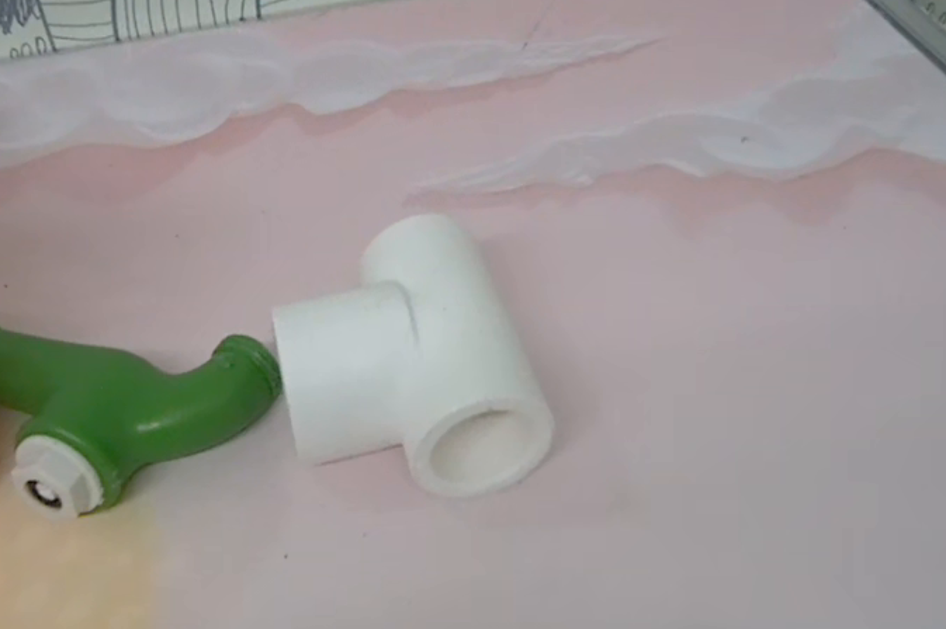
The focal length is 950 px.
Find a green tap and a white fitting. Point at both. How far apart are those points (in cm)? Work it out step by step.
Green tap: pixel (122, 417), depth: about 23.4 cm
White fitting: pixel (404, 364), depth: about 21.9 cm
Difference across the image: about 7.0 cm
Depth difference = 23.4 - 21.9 = 1.5 cm
Total distance = sqrt(difference across the image^2 + depth difference^2) = sqrt(7.0^2 + 1.5^2) = 7.2 cm
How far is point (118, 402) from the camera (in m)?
0.236
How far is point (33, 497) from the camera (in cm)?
24.1
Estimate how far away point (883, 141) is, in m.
0.319
